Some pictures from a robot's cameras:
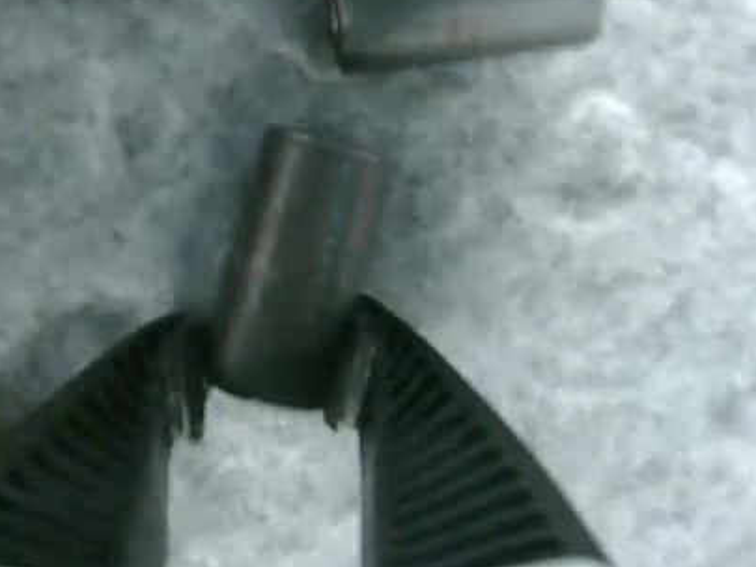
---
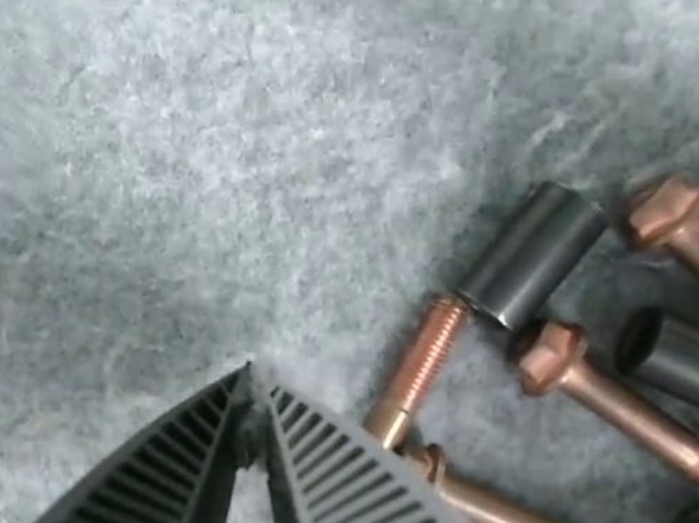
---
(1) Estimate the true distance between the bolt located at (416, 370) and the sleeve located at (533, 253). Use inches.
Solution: 1.5
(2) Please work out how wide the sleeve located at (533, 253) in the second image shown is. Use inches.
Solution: 0.7
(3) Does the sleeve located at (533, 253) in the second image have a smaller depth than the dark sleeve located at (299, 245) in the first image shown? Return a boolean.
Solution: False
